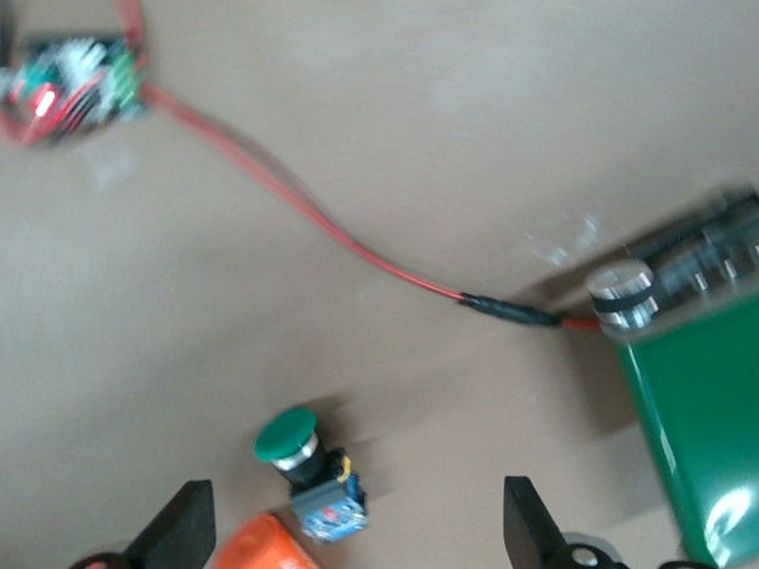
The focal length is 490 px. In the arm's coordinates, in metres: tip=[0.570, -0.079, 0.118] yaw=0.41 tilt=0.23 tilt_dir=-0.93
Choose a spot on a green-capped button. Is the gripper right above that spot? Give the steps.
Green-capped button: at (289, 431)
Spot straight below the gripper: (362, 344)
Error right in the picture ≈ -0.042 m
Error up in the picture ≈ -0.044 m
Picture right, in the arm's axes = (cos(yaw), sin(yaw)) = (cos(0.41), sin(0.41)) = (0.917, 0.399)
Picture up, in the arm's axes = (-sin(yaw), cos(yaw)) = (-0.399, 0.917)
Move = error right * picture right + error up * picture up = -0.042 * (0.917, 0.399) + (-0.044) * (-0.399, 0.917) = (-0.021, -0.057) m
Target = tip + move = (0.570, -0.079) + (-0.021, -0.057) = (0.549, -0.136) m
Length of the move = sqrt((-0.021)^2 + (-0.057)^2) = 0.061 m
Lined up (within 0.02 m)? 0.061 >= 0.02, so no
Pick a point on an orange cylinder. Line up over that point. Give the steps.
Orange cylinder: at (260, 564)
Spot straight below the gripper: (362, 344)
Error right in the picture ≈ -0.063 m
Error up in the picture ≈ -0.121 m
Picture right, in the arm's axes = (cos(yaw), sin(yaw)) = (cos(0.41), sin(0.41)) = (0.917, 0.399)
Picture up, in the arm's axes = (-sin(yaw), cos(yaw)) = (-0.399, 0.917)
Move = error right * picture right + error up * picture up = -0.063 * (0.917, 0.399) + (-0.121) * (-0.399, 0.917) = (-0.009, -0.136) m
Target = tip + move = (0.570, -0.079) + (-0.009, -0.136) = (0.561, -0.215) m
Length of the move = sqrt((-0.009)^2 + (-0.136)^2) = 0.136 m
Lined up before moving (within 0.02 m)? 0.136 >= 0.02, so no
